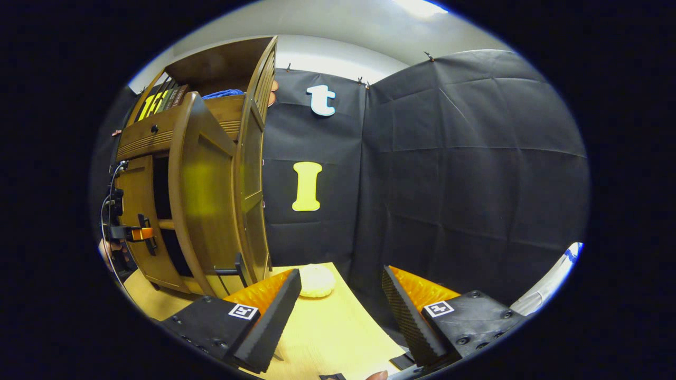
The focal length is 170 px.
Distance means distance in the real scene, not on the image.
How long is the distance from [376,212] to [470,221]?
531mm

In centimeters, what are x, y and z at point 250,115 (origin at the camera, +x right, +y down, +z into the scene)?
(-25.5, -25.6, 38.8)

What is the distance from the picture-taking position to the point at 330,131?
0.965m

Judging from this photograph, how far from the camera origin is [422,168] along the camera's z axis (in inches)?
26.74

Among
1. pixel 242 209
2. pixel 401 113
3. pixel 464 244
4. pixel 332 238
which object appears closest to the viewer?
pixel 242 209

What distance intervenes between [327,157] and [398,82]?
705 millimetres

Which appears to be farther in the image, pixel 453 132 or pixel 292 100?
pixel 292 100

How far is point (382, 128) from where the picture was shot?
0.910 metres

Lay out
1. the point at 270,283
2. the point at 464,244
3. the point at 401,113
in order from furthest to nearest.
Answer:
the point at 401,113 → the point at 464,244 → the point at 270,283

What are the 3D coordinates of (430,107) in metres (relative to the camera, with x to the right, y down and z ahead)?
(0.425, -0.457, 0.613)

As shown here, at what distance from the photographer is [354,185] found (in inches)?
41.41

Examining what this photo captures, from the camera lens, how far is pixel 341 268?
106.3 centimetres

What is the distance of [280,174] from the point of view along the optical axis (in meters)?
0.868

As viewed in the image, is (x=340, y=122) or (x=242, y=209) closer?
(x=242, y=209)

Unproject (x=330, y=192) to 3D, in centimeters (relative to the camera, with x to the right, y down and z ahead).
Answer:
(-4.9, -1.1, 99.3)

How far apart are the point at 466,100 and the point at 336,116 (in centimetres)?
76.7

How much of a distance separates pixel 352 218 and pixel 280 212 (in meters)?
0.450

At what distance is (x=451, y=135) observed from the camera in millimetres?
537

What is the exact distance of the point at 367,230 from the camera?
3.238 feet

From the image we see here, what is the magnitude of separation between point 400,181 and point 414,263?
453 mm

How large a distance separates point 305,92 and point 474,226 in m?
1.189

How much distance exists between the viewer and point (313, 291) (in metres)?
0.581
